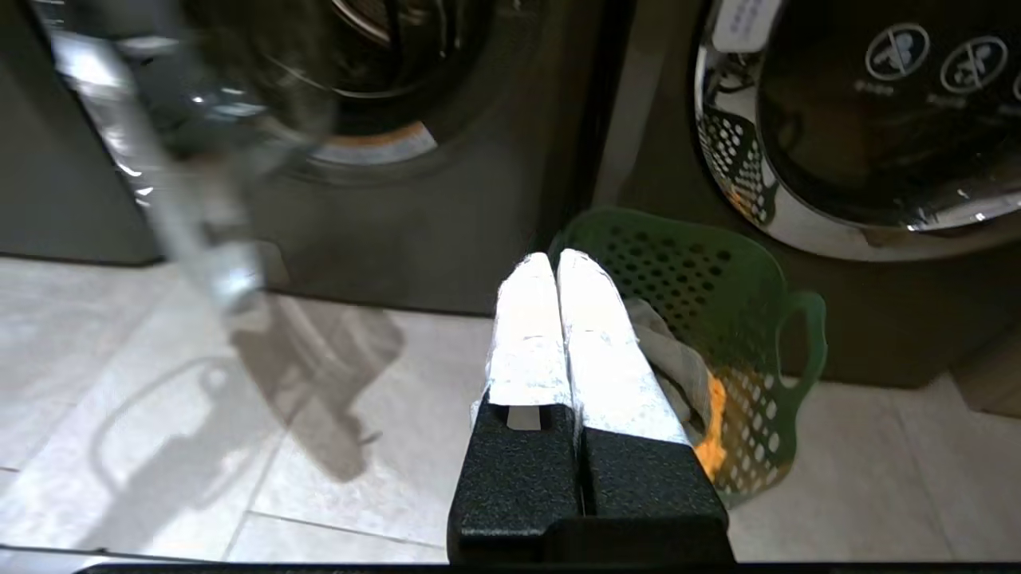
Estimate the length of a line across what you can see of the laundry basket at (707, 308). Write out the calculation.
True span ≈ 33.2 cm
Edges: (640, 212), (795, 432)
Apparent span = √((795 − 640)² + (432 − 212)²) = 269 px
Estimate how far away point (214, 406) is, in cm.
81.5
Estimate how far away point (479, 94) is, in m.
0.64
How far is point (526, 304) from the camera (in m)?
0.12
